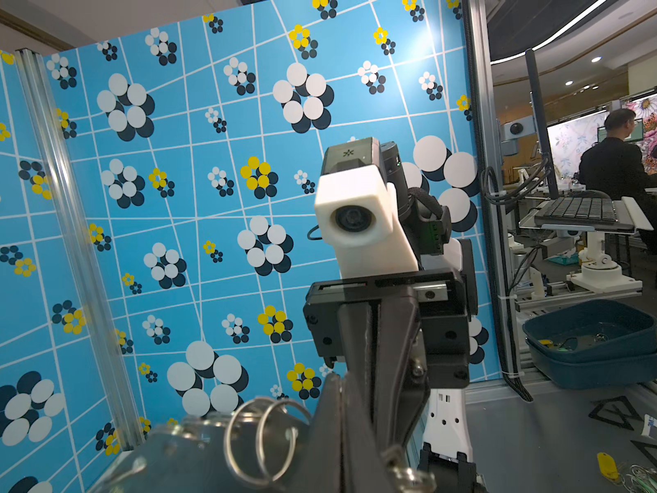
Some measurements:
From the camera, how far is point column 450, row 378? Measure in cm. 17.3cm
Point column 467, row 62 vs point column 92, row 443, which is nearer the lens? point column 467, row 62
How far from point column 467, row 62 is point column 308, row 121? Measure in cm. 37.8cm
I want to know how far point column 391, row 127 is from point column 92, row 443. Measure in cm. 101.3cm
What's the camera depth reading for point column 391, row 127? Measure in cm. 62.4cm
